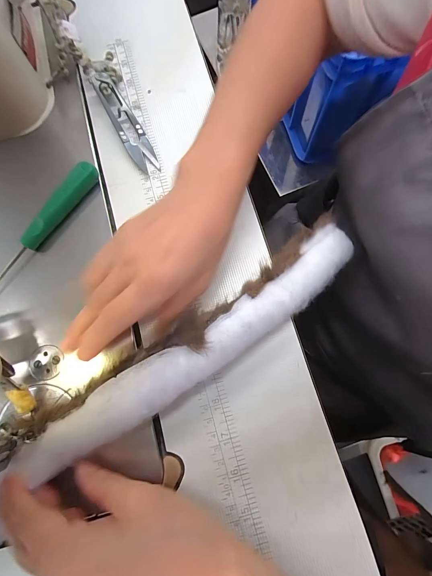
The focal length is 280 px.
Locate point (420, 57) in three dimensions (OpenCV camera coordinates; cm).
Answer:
(13.2, -14.7, 19.1)

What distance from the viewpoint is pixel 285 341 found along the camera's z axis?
8.56 inches

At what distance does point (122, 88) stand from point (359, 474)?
98.1 centimetres

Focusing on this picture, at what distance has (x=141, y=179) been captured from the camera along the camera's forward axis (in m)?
0.259

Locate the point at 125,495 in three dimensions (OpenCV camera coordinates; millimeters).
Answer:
(-53, 123, 159)

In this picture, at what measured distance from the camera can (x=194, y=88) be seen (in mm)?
485

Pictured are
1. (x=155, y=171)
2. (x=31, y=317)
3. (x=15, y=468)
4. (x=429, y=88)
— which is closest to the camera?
(x=429, y=88)

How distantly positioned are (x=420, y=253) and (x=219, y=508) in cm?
21.1

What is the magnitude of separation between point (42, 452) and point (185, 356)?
117mm

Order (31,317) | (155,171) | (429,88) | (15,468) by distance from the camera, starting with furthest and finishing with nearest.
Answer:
1. (155,171)
2. (31,317)
3. (15,468)
4. (429,88)

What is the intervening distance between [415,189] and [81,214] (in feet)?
0.818

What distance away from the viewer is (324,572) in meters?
0.175

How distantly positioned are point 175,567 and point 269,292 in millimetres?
166

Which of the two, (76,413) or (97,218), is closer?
(76,413)

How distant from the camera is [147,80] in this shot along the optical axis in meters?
0.458

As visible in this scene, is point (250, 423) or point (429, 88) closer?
point (429, 88)

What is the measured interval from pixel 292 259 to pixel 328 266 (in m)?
0.027

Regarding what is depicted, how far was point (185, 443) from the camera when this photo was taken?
0.200 metres

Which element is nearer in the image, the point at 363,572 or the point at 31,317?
the point at 363,572

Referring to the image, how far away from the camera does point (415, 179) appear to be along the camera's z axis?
16.6 centimetres

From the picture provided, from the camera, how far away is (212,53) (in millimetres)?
616

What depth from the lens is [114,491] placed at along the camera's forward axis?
162 mm

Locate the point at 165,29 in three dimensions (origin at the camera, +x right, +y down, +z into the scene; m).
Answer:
(-0.069, -0.354, 0.415)
